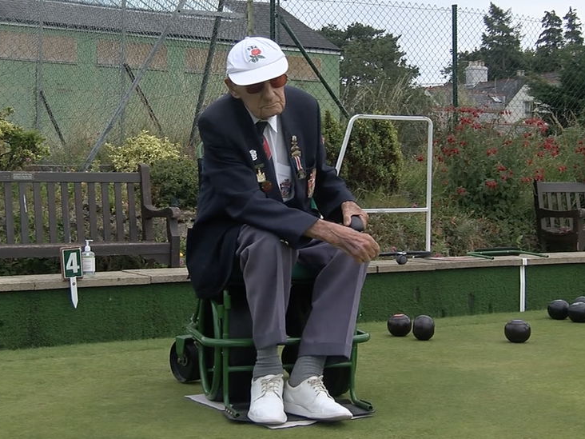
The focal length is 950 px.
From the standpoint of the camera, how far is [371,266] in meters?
5.53

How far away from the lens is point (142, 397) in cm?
344

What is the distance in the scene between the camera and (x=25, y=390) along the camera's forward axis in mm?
3549

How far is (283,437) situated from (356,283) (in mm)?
586

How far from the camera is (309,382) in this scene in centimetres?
303

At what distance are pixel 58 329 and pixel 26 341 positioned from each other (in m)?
0.16

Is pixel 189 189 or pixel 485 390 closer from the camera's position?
pixel 485 390

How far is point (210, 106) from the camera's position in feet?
10.8

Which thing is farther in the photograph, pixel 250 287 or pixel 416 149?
pixel 416 149

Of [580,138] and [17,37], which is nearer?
[580,138]

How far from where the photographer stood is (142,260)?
5805 mm

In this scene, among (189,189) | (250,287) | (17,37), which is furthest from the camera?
(17,37)

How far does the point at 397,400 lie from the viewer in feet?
10.9

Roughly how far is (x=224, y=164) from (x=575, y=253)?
409 centimetres

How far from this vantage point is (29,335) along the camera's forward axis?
460 centimetres

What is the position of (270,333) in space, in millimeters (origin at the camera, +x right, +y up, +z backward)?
(-70, -362, -2996)

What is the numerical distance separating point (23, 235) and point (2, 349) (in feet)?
3.18

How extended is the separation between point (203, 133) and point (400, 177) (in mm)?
4793

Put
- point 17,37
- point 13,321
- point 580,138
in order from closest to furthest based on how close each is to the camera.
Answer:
point 13,321 < point 580,138 < point 17,37

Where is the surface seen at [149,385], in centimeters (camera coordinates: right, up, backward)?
(-56, -65, -369)

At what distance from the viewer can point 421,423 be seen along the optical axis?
2974 mm

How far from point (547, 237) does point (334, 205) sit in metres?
4.25

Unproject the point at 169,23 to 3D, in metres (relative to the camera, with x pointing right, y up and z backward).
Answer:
(-0.96, 1.53, -7.40)
